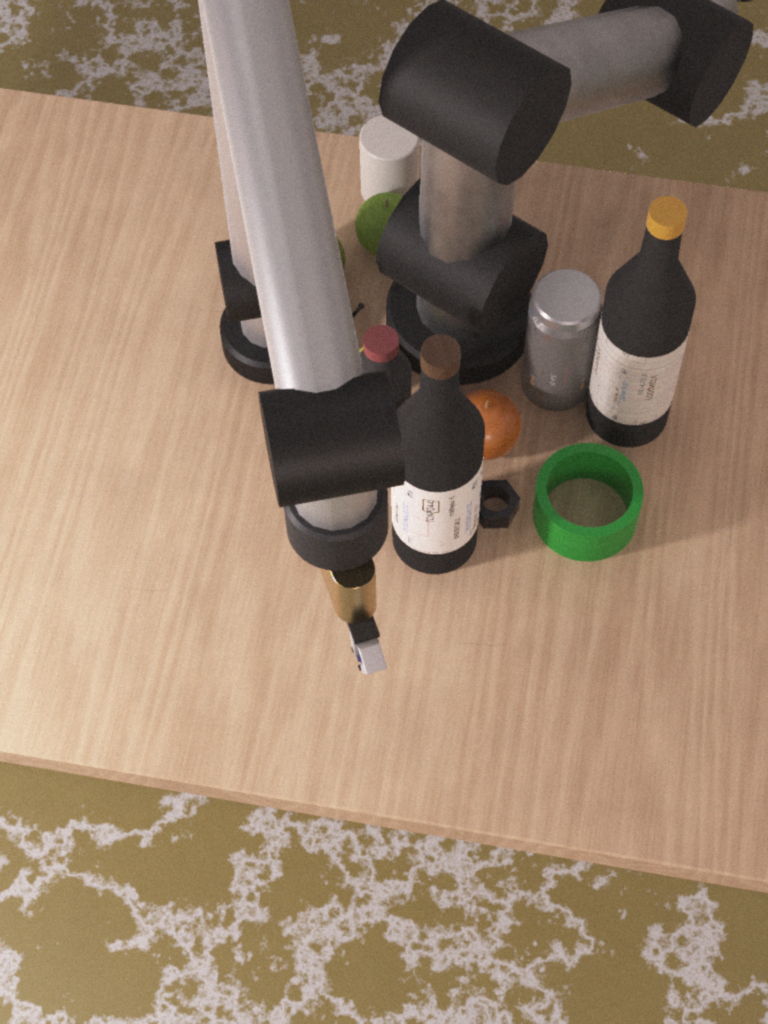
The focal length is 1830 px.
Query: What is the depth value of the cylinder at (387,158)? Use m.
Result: 1.73 m
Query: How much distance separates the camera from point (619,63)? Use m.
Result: 1.54 m
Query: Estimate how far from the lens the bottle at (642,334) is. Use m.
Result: 1.52 m
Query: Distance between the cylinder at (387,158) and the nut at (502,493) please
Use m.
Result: 0.35 m
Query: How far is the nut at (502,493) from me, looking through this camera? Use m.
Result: 1.64 m
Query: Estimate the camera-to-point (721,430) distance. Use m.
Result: 1.68 m
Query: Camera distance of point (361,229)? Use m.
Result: 1.75 m
